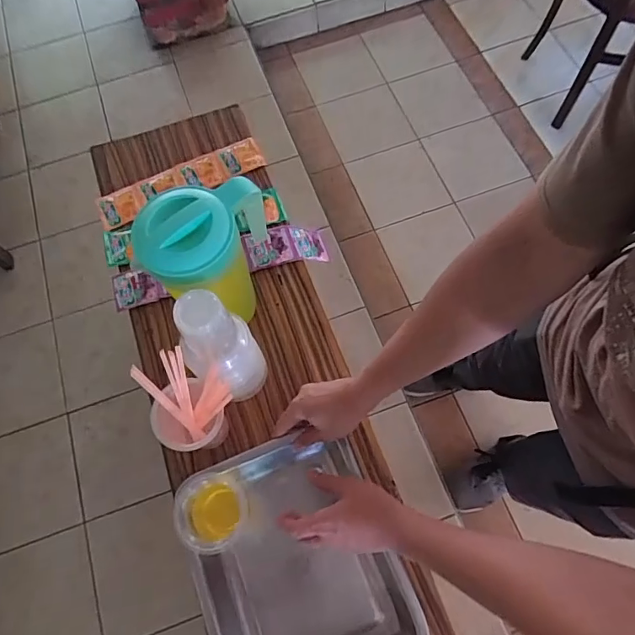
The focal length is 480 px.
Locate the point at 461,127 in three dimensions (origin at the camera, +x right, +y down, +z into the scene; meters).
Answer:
(0.523, -0.692, 1.749)

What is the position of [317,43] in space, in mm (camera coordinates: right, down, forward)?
(-2, -1112, 1947)

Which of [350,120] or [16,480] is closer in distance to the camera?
[16,480]

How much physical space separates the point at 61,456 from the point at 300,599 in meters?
0.90

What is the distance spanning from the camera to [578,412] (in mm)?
580

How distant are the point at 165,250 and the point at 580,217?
41.4 cm

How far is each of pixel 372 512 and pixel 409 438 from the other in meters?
0.83

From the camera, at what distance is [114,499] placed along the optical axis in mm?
1229

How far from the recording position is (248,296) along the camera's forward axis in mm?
1047

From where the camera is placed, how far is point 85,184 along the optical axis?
1656 mm

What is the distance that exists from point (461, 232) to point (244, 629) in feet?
4.52

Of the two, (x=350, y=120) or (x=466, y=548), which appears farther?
(x=350, y=120)

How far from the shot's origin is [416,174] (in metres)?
1.68

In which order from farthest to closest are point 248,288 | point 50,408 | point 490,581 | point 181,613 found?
point 50,408
point 181,613
point 248,288
point 490,581

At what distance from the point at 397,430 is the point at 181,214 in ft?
3.16

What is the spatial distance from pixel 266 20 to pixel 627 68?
1.87 m

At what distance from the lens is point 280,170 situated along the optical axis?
159.4 cm

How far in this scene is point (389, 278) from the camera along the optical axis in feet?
5.32

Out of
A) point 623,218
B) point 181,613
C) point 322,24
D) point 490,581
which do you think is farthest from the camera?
point 322,24

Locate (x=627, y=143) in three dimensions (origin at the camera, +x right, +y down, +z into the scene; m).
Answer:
(0.202, -0.113, 0.313)

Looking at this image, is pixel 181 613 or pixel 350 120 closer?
pixel 181 613

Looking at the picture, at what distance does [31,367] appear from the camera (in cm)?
136.0

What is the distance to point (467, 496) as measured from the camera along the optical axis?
4.145 feet
